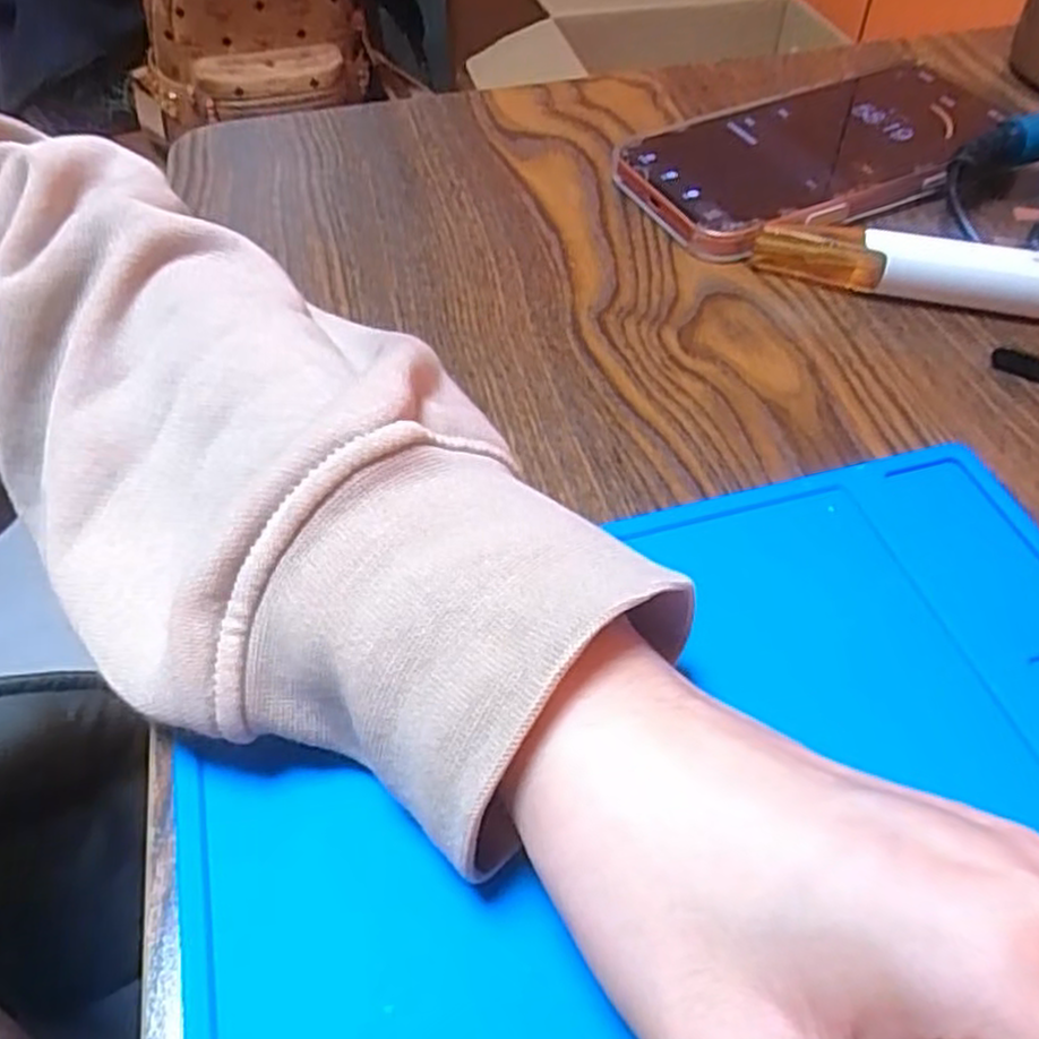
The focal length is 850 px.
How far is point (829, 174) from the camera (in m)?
0.345
